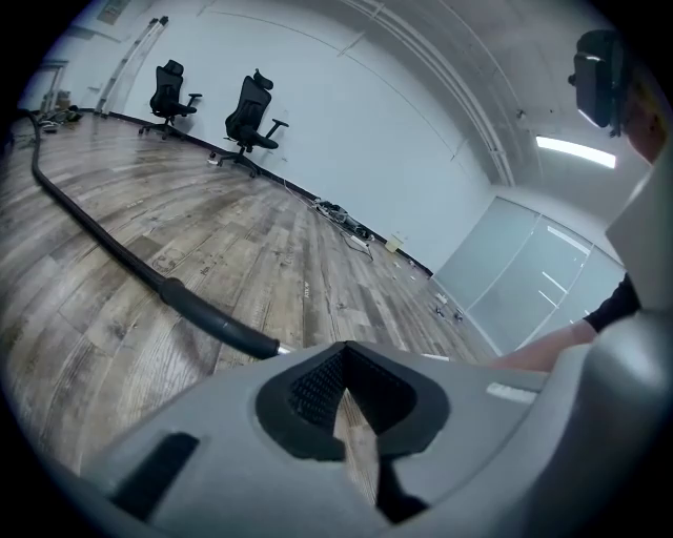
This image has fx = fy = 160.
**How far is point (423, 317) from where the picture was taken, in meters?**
1.030

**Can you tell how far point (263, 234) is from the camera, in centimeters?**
73.3

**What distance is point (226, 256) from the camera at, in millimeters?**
478

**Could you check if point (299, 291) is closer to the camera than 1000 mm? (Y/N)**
Y

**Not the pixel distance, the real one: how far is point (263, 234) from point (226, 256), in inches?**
11.1

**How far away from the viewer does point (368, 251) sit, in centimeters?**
165.3

